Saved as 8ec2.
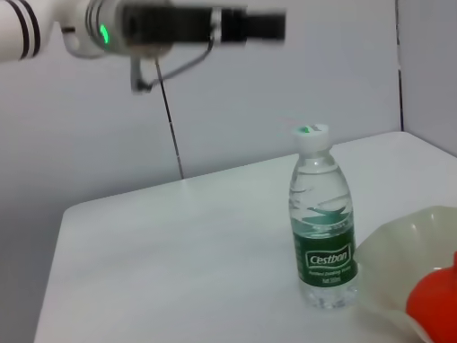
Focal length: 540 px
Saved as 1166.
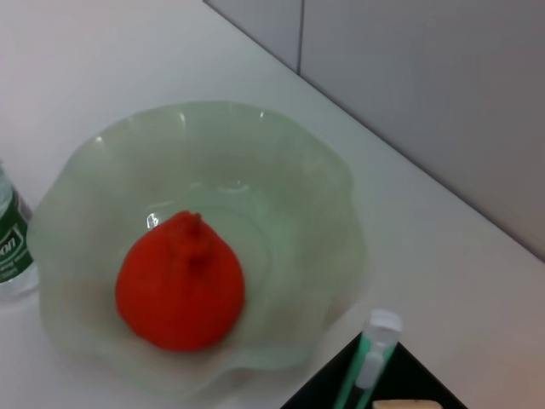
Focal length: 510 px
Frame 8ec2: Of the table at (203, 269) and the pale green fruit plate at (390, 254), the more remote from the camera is the table.
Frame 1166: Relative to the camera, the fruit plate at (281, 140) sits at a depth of 15.7 in.
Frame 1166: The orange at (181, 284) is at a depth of 12.1 in.
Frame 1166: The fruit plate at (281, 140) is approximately 8.4 in in width.
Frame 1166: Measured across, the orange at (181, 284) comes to 3.2 in.
